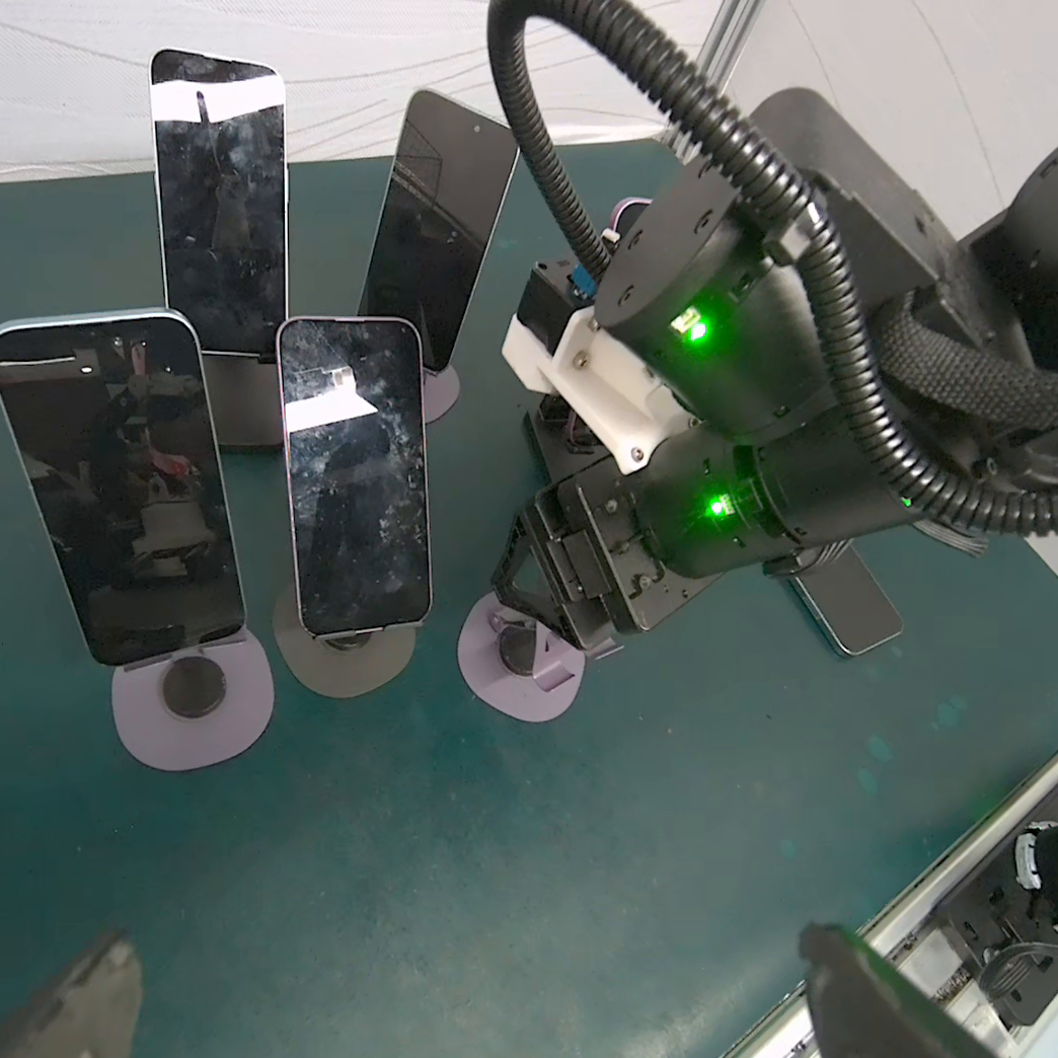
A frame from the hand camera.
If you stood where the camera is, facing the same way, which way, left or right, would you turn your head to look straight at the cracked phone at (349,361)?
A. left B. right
A
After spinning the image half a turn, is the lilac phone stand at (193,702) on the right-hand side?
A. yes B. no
A
